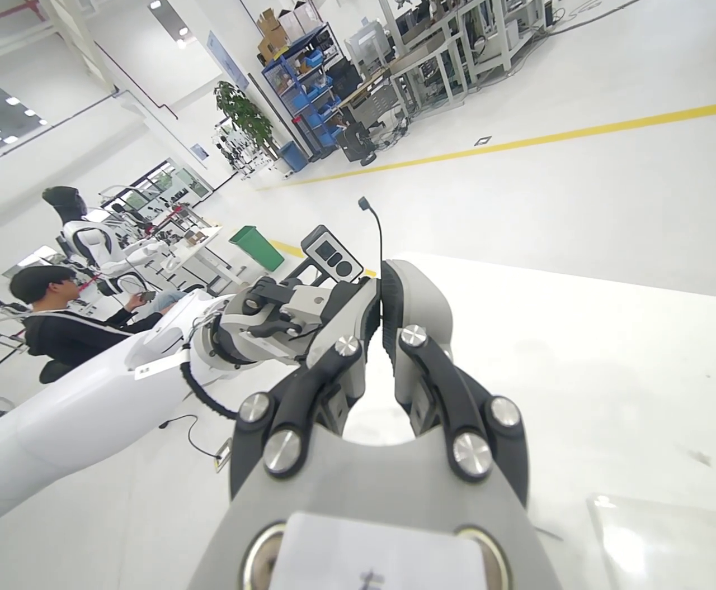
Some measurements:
From the camera's viewpoint, the closer of the point at (x=143, y=494) and the point at (x=588, y=548) is the point at (x=588, y=548).
The point at (x=114, y=518) has a depth from the camera of 1.4 meters.
Between the point at (x=370, y=50) and the point at (x=132, y=268), the one more in the foreground is the point at (x=132, y=268).
Comparing how far the point at (x=312, y=207) and the point at (x=155, y=53) are from the camera, the farther is the point at (x=155, y=53).
